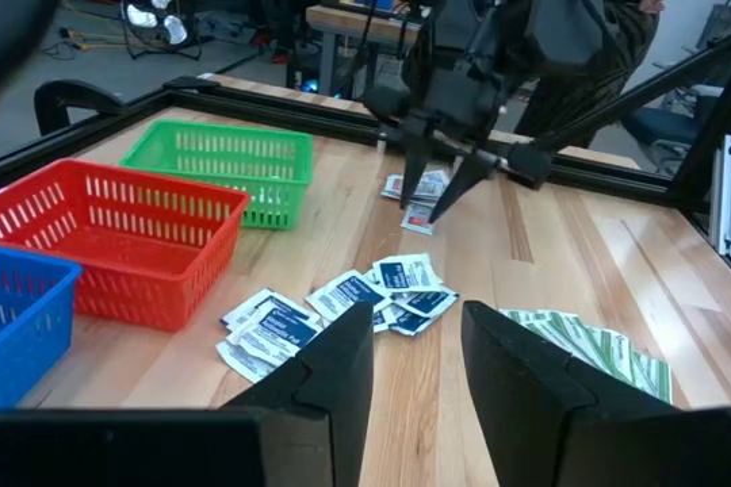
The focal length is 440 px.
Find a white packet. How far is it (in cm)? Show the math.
Location: (348, 290)
Edges: (308, 303), (379, 287)
Size in the image = sqrt((379 - 308)^2 + (303 - 287)^2) = 73 px
Actual size ≈ 5.7 cm
Distance from the camera = focal length * actual size / size in the image = 440 * 5.7 / 73 = 34.4 cm
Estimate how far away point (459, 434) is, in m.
0.258
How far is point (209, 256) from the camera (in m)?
0.291
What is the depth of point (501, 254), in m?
0.431
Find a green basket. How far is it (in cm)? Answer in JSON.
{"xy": [247, 160], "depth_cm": 46.0}
